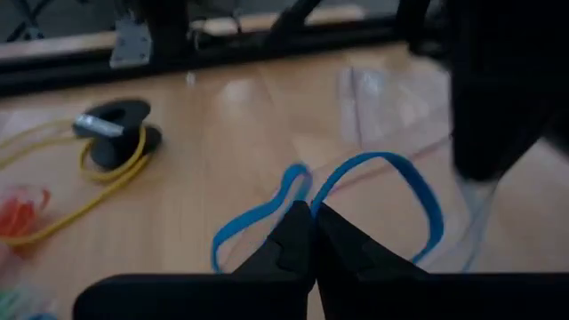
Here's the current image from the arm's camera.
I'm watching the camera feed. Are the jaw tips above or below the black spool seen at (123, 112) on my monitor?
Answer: Below
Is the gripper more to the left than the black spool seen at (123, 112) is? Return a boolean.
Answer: False
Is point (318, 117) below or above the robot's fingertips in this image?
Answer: Above
